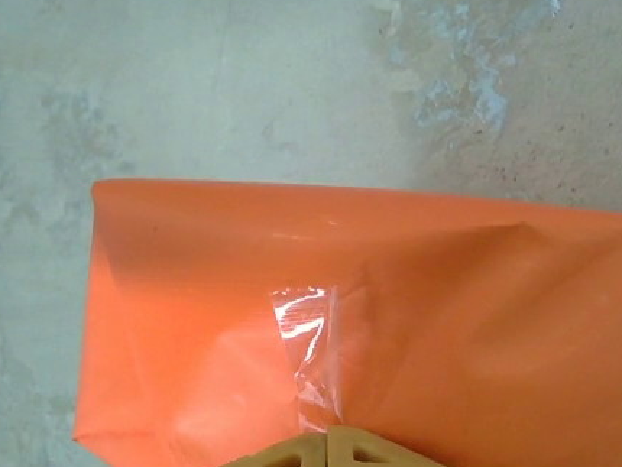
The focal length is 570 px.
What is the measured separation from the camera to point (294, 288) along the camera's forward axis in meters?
0.099

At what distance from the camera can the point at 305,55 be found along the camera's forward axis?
0.956ft

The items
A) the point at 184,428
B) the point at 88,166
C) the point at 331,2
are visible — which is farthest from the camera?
the point at 88,166

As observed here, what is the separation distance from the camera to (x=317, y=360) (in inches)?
3.71

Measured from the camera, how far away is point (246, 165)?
1.053 ft

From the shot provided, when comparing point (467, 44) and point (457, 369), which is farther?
point (467, 44)

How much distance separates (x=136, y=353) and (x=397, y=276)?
0.064m

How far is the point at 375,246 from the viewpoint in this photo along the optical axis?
0.305 ft

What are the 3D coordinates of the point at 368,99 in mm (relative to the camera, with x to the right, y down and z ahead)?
(27, -63, 267)

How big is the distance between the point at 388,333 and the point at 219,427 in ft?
0.133

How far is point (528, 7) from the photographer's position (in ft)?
0.715

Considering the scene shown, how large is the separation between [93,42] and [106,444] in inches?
14.34

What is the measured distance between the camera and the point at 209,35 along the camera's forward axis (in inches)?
13.40

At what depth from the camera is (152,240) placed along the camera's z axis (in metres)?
0.120

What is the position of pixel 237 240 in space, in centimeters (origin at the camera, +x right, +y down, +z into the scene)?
(-1.4, 0.1, 10.7)

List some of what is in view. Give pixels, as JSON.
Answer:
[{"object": "orange paper", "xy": [491, 328]}]

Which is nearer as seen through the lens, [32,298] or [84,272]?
[84,272]

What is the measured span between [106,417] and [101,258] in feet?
0.123
